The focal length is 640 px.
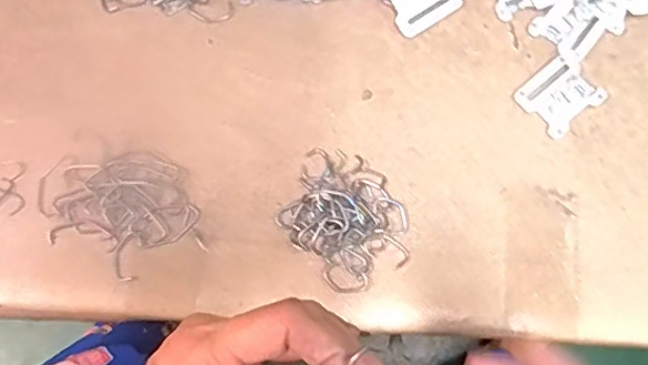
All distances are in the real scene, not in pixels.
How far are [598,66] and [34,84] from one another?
402mm

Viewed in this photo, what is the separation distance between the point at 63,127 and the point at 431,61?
0.866 feet

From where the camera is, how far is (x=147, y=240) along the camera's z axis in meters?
0.43

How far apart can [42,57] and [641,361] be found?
1064mm

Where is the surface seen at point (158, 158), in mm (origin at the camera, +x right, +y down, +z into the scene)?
(-113, -17, 441)

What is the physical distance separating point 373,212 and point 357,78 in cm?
10.0

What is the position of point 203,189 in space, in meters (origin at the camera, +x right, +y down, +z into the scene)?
(-0.082, 0.004, 0.438)

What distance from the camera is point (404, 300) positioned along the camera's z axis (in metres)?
0.41

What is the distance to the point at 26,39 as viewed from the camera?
47.1cm

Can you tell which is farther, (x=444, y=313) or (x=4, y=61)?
(x=4, y=61)

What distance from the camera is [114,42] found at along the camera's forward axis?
472 millimetres

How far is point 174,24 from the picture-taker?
0.47 m

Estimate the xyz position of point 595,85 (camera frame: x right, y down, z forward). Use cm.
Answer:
(19.2, -6.8, 45.1)

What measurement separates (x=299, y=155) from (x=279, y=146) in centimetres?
1.5

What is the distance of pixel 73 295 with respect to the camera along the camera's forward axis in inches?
16.61

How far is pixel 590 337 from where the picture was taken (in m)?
0.40

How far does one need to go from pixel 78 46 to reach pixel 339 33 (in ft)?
0.62

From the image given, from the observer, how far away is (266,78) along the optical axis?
459 mm

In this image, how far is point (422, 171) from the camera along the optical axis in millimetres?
440

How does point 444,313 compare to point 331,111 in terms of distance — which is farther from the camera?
point 331,111
